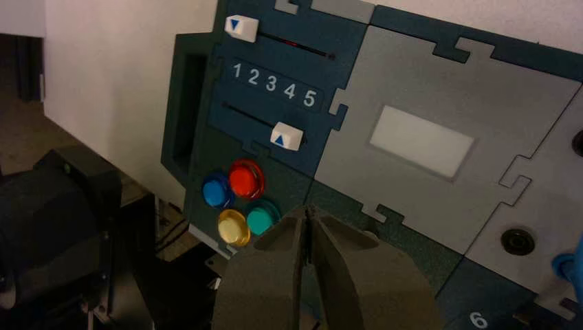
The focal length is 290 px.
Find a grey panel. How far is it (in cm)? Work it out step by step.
Position in the image: (441, 144)
Opposite edges: (403, 214), (477, 42)
Apparent size = sqrt((477 - 403)^2 + (214 - 42)^2) = 187 px
Physical size ≈ 9.7 cm
Distance = focal length * physical size / apparent size = 290 * 9.7 / 187 = 15.0 cm
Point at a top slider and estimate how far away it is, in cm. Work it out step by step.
Position in the image: (242, 28)
Opposite edges: (224, 23), (256, 31)
Apparent size = sqrt((256 - 224)^2 + (31 - 23)^2) = 33 px
Physical size ≈ 2.1 cm
Distance = focal length * physical size / apparent size = 290 * 2.1 / 33 = 18.5 cm
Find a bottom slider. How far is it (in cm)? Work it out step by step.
Position in the image: (286, 136)
Opposite edges: (271, 130), (300, 142)
Apparent size = sqrt((300 - 271)^2 + (142 - 130)^2) = 31 px
Physical size ≈ 2.0 cm
Distance = focal length * physical size / apparent size = 290 * 2.0 / 31 = 18.7 cm
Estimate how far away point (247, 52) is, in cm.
19.8
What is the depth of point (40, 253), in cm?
27.0
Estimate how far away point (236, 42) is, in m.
0.20
